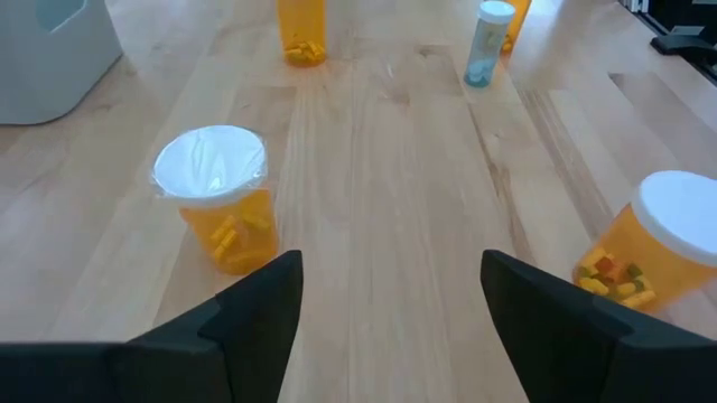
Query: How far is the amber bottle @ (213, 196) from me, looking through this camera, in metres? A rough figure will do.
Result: 0.14
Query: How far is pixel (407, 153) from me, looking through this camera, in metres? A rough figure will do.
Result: 0.25
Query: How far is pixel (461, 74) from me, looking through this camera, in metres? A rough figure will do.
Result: 0.32
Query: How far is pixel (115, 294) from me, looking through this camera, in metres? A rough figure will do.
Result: 0.18
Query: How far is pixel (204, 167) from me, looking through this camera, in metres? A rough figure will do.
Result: 0.15
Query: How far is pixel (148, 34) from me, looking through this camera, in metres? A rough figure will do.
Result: 0.36
